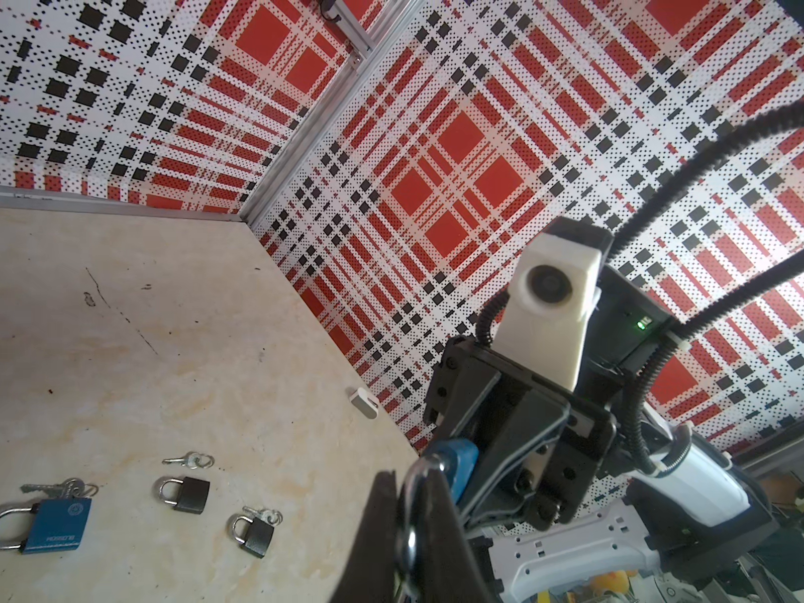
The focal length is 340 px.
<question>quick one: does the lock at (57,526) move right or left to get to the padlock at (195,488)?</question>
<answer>right</answer>
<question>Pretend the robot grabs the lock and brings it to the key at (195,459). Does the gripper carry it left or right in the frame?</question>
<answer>right</answer>
